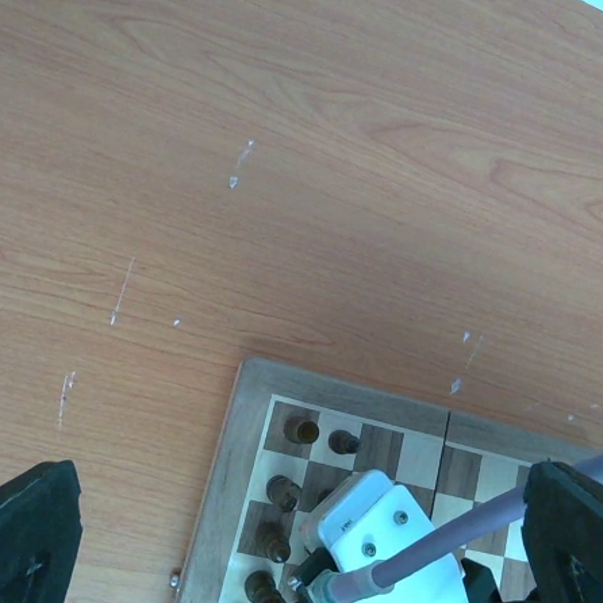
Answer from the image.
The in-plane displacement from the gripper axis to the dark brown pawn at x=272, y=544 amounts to 1.7 centimetres to the left and 17.3 centimetres down.
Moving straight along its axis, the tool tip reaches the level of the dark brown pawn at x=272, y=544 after 13.8 centimetres.
